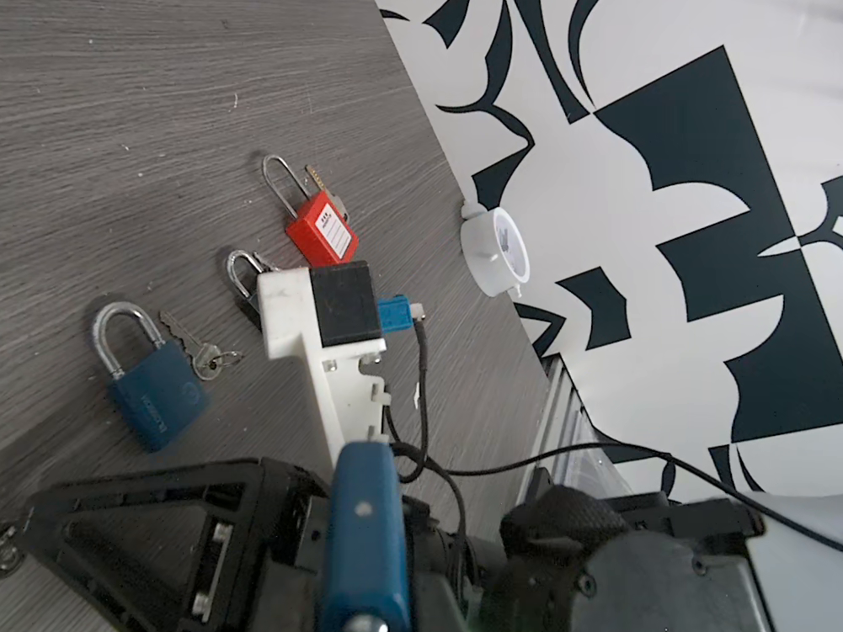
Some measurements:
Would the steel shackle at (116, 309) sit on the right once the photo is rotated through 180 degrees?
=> yes
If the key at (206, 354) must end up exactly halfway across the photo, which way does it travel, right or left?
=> right
